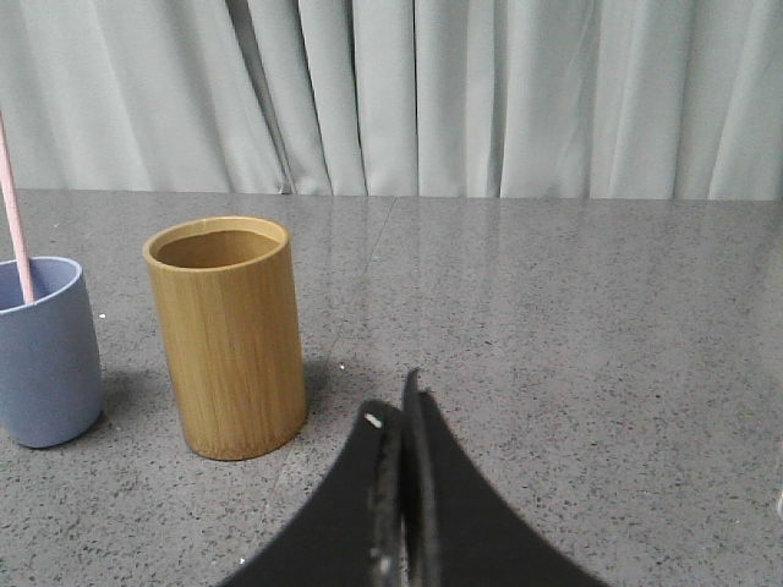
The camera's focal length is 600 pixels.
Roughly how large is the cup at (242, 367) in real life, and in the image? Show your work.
Physical size ≈ 15.2 cm
Edges: (210, 218), (262, 454)
Apparent size = √((262 - 210)² + (454 - 218)²) = 242 px
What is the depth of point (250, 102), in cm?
77.5
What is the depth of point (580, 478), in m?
0.349
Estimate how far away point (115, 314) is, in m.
0.545
